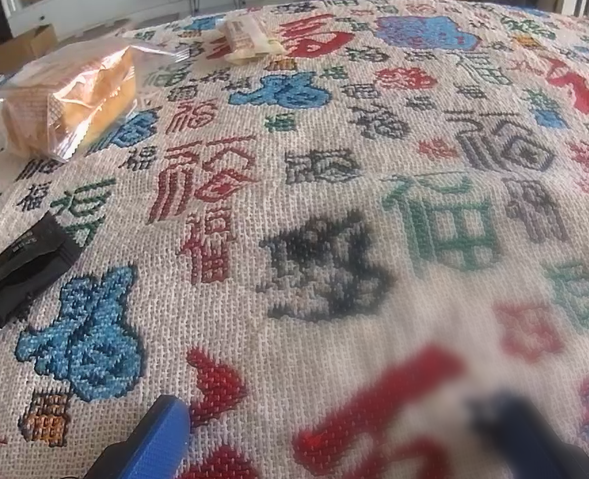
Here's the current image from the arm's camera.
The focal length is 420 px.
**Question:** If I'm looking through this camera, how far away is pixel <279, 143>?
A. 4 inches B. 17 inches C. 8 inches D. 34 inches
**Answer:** C.

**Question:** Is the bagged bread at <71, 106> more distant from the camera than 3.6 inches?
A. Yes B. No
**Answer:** A.

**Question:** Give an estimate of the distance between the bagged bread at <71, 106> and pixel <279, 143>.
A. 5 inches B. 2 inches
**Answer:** A.

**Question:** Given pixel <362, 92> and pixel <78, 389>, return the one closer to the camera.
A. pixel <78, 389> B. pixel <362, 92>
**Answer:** A.

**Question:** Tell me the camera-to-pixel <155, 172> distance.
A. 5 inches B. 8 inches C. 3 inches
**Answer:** B.

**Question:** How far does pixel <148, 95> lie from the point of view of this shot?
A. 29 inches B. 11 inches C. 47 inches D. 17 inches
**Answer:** B.

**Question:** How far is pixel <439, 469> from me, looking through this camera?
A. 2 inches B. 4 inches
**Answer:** B.

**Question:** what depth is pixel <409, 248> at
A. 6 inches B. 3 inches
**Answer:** A.

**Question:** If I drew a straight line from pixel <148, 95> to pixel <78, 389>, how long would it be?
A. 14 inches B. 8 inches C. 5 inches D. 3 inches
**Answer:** B.

